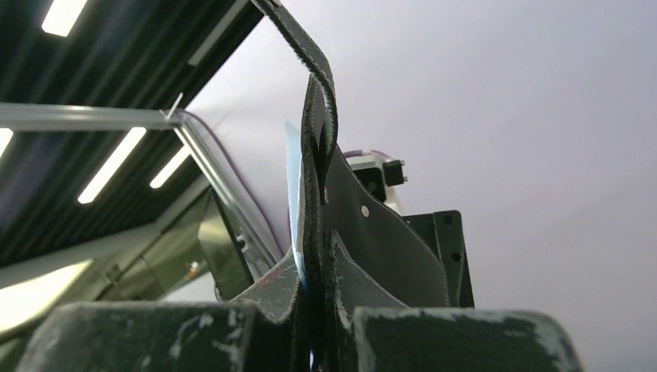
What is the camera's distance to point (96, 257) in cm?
392.3

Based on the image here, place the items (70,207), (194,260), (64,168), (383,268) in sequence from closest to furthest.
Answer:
(383,268)
(64,168)
(70,207)
(194,260)

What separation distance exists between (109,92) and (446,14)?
224.5 centimetres

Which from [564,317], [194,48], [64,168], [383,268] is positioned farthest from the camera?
[64,168]

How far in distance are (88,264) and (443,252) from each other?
5392mm

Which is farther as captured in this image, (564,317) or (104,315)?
(564,317)

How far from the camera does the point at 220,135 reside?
2.686 ft

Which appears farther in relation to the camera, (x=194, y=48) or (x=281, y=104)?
(x=194, y=48)

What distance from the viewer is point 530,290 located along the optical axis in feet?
2.001

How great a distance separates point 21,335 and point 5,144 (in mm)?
3668

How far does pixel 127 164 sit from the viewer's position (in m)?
3.093

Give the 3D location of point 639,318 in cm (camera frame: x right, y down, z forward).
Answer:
(50.5, 21.5, 55.0)

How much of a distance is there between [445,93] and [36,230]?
3.771 metres

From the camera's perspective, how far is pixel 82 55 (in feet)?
5.981

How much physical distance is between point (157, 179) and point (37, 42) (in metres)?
2.214

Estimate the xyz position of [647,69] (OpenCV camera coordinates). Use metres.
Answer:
(0.474, -0.173, 0.504)

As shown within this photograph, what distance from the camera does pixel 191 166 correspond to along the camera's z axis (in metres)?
3.976

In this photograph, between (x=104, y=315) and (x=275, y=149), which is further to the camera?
(x=275, y=149)

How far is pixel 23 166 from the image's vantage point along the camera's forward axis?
7.542 ft

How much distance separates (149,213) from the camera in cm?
433.4

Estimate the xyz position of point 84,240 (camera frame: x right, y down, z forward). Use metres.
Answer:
(-2.732, 0.615, 3.827)

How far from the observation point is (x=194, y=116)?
0.835m

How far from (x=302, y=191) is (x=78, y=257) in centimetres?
464.4
